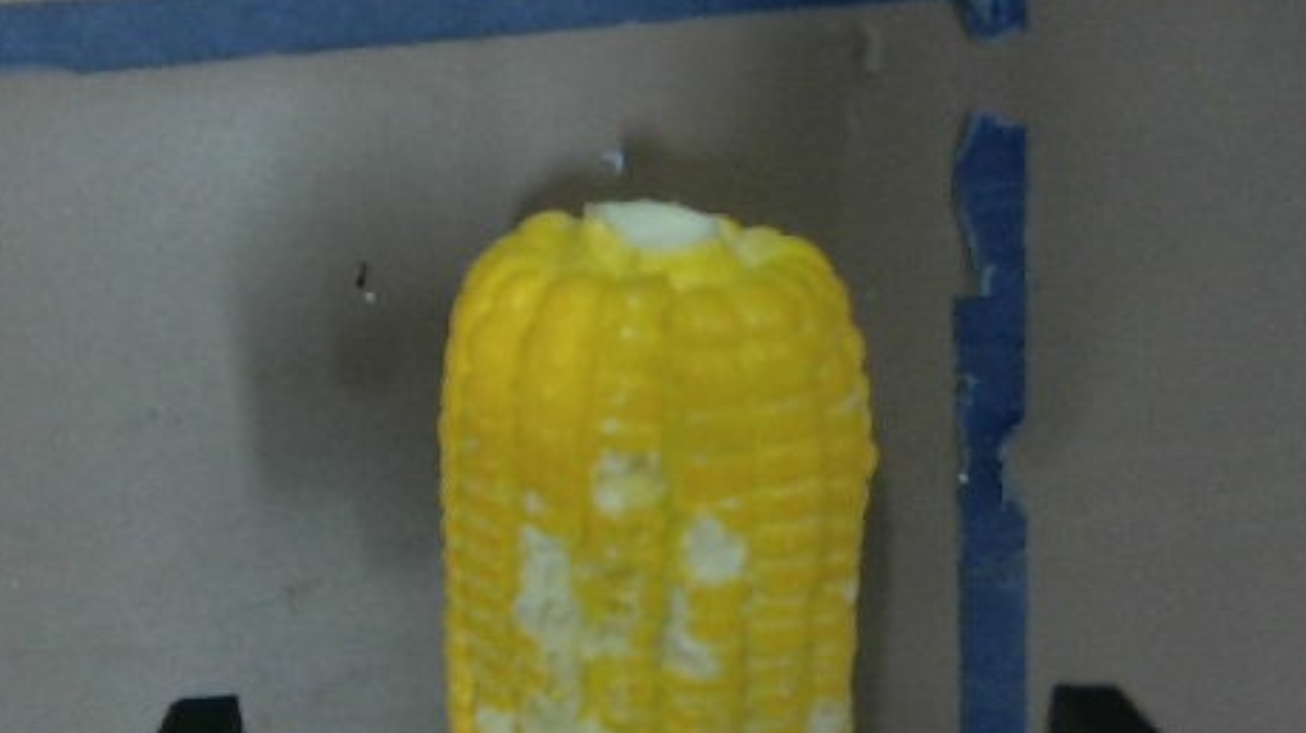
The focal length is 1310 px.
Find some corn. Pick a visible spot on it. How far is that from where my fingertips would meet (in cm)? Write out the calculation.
Where the fingertips would meet: pixel (634, 723), depth: about 16.0 cm
Corn: pixel (654, 433), depth: about 13.9 cm
Ahead = object depth - fingertip depth = 13.9 - 16.0 = -2.1 cm
Right of the fingertips: about 0.0 cm
Down from the fingertips: about -3.9 cm
Total distance = sqrt(ahead^2 + right^2 + down^2) = sqrt((-2.1)^2 + 0.0^2 + (-3.9)^2) = 4.4 cm
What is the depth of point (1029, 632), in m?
0.184
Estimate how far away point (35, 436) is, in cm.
18.0
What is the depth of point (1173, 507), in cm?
17.9
